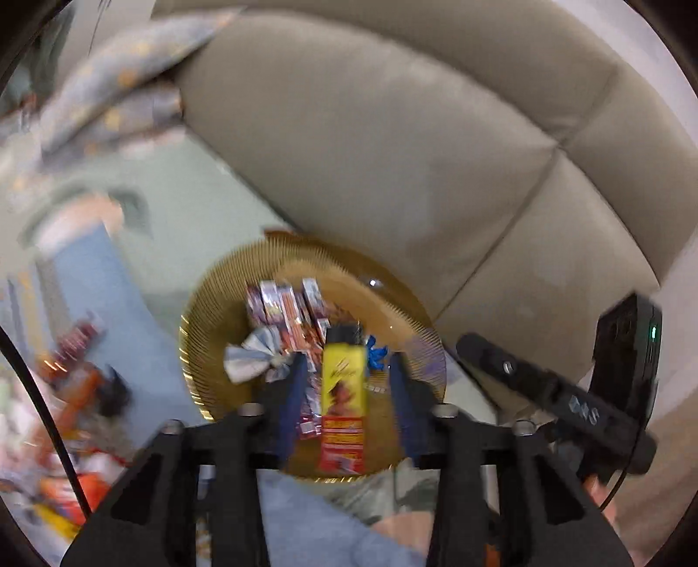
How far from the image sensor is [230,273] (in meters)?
0.263

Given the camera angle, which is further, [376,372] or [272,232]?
[272,232]

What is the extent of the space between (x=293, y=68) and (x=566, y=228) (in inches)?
18.91

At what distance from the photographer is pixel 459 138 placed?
0.281 m

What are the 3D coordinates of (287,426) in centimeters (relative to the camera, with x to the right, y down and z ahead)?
(-1.9, 4.5, 7.9)

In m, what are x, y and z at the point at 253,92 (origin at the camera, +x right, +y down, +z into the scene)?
(-0.164, -0.353, 0.359)

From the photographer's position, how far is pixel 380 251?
1.230ft

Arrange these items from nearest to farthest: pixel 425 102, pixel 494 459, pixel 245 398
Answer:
1. pixel 494 459
2. pixel 245 398
3. pixel 425 102

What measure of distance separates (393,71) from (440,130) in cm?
11.7

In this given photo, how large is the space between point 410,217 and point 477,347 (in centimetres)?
22.5

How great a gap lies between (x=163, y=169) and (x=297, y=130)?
0.888 ft

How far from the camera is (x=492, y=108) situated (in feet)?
0.846

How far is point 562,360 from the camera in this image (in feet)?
1.022

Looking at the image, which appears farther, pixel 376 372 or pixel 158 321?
pixel 376 372

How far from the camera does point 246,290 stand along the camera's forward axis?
28.4 cm

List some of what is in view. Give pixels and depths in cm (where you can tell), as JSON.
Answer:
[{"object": "gold plate", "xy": [210, 314], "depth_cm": 23.1}, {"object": "yellow packet", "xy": [343, 395]}]

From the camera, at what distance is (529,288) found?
309 millimetres

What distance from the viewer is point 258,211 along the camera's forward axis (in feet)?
1.349
